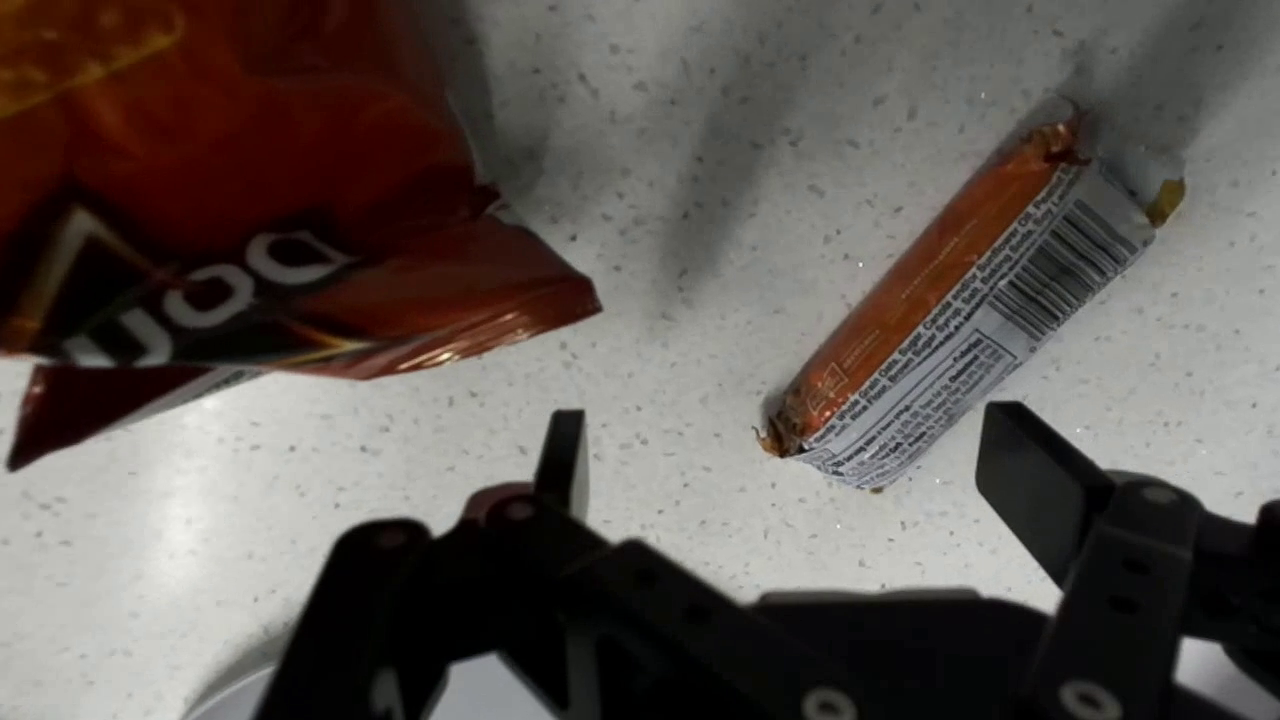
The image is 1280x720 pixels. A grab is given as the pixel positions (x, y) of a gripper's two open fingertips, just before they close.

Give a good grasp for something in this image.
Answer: [[838, 228], [1033, 370]]

